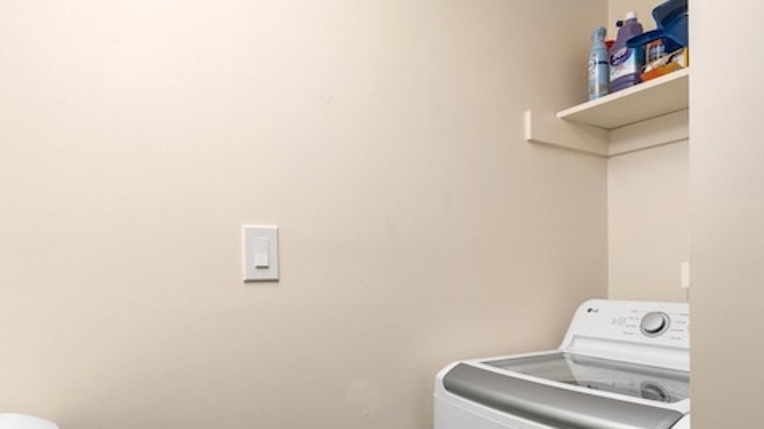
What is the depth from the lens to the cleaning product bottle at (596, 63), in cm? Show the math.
Opposite edges: (597, 26), (597, 98)
True span parallel to the image plane: about 21.8 cm
Span in the image = 98 - 26 = 72 px
Focal length: about 500 px
Depth = focal length * true span / span in the image = 500 * 21.8 / 72 = 151.4 cm
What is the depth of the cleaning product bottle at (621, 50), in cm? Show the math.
Opposite edges: (627, 13), (627, 88)
True span parallel to the image plane: about 22.3 cm
Span in the image = 88 - 13 = 75 px
Depth = focal length * true span / span in the image = 500 * 22.3 / 75 = 148.7 cm
